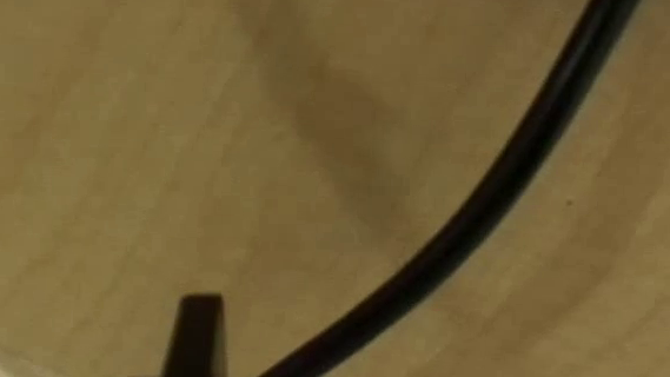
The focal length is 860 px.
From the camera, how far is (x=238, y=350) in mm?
211

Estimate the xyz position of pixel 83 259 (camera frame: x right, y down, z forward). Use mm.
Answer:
(-59, 17, 201)

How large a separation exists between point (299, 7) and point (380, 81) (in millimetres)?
22

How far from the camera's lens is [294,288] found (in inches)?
7.91

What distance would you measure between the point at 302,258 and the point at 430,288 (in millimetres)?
30

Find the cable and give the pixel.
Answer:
(556, 101)

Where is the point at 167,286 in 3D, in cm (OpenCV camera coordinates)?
(-4.0, 2.3, 20.3)

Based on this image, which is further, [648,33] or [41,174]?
[41,174]

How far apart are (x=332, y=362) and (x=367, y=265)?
0.025 metres

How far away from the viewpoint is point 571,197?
7.28 inches

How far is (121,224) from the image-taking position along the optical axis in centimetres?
19.6

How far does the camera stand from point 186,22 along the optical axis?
17.3 centimetres

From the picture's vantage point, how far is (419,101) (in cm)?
17.7

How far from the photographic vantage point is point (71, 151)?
0.188m

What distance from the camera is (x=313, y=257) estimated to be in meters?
0.196

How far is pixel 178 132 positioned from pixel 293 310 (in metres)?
0.051

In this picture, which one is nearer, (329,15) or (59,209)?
(329,15)

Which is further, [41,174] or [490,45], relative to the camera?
[41,174]
